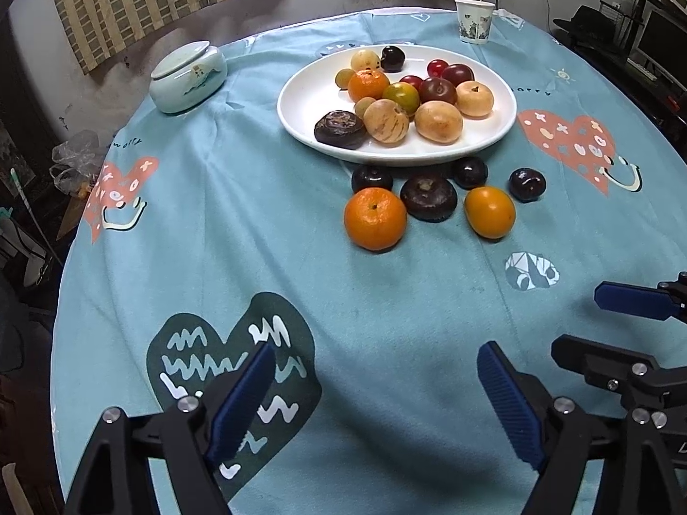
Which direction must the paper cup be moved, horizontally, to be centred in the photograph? Left.
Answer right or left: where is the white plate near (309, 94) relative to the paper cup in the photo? Left.
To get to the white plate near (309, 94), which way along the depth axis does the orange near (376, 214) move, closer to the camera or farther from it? Farther.
